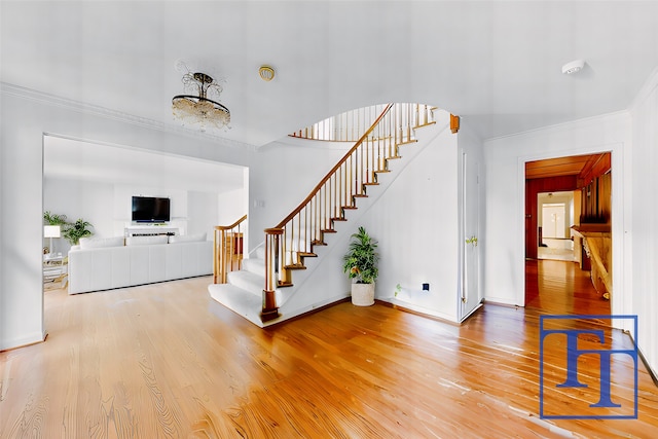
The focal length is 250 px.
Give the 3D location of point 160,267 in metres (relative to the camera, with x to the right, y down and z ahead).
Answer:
(-3.35, 0.96, 4.89)

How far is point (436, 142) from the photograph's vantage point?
10.8ft

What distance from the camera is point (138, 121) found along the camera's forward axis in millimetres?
3283

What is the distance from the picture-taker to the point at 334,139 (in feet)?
19.4

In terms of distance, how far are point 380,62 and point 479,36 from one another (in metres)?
0.70

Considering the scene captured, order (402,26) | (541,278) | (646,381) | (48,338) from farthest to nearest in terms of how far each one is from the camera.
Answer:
(541,278)
(48,338)
(646,381)
(402,26)

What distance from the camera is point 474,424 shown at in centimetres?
154

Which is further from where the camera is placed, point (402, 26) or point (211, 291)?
point (211, 291)

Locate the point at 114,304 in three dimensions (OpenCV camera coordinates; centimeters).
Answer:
(-318, 126, 363)

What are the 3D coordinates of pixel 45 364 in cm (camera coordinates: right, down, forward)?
(-251, 128, 217)

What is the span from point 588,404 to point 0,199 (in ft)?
17.4

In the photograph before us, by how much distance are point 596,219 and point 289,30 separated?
7089 mm

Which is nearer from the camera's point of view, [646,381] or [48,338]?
[646,381]

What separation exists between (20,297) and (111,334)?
916 millimetres

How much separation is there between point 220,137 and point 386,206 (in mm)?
2952

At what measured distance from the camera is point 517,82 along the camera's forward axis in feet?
7.61

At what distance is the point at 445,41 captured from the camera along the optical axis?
180cm

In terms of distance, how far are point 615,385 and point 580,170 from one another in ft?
20.1

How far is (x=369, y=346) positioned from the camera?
98.7 inches

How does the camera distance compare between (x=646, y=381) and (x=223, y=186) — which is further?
(x=223, y=186)

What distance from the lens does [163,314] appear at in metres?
3.29

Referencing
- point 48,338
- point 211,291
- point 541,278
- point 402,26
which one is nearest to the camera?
point 402,26

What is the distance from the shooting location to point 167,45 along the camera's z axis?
1890 millimetres
